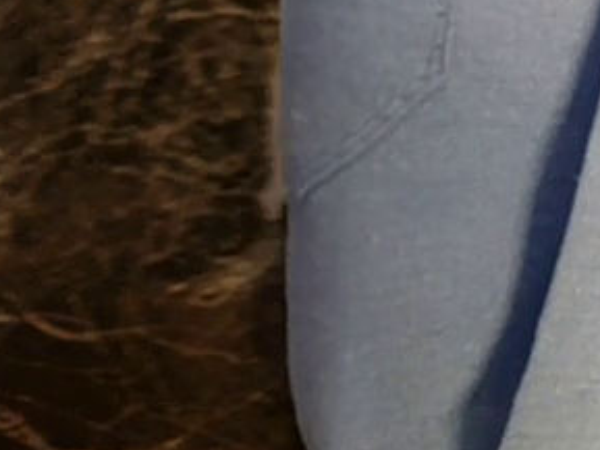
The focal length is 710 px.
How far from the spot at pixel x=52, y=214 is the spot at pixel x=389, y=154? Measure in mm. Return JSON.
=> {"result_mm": 41}
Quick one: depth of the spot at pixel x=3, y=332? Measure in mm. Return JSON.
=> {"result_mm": 85}
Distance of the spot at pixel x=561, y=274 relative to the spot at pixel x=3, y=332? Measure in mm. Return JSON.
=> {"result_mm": 74}
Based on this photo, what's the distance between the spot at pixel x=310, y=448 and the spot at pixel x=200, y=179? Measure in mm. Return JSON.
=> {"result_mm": 41}
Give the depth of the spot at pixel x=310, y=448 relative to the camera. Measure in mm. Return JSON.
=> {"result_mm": 98}
